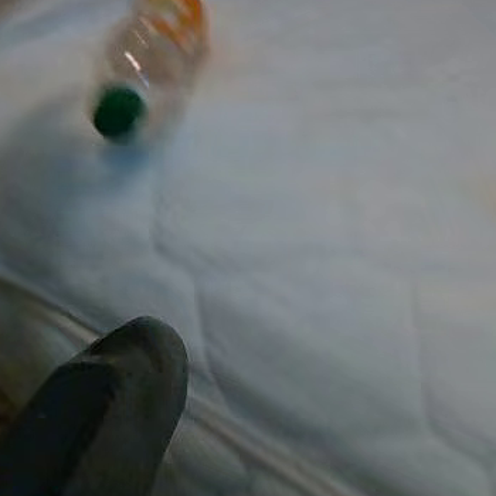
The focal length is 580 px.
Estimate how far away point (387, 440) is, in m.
0.310
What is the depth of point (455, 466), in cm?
29.7
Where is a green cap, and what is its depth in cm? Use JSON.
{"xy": [119, 108], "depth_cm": 36.5}
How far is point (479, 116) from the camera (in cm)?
42.4
